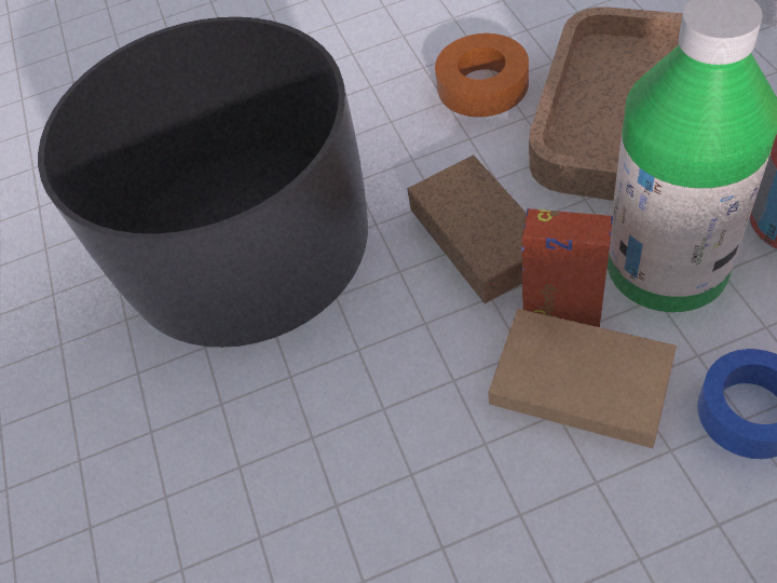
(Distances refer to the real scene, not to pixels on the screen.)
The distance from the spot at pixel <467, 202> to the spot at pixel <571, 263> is 9.6 cm.
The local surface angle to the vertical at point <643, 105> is 31 degrees.
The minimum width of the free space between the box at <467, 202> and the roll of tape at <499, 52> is 5.4 cm.
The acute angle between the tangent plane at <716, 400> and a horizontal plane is 0 degrees.
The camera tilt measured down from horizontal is 54 degrees.
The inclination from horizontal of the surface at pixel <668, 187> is 90 degrees.
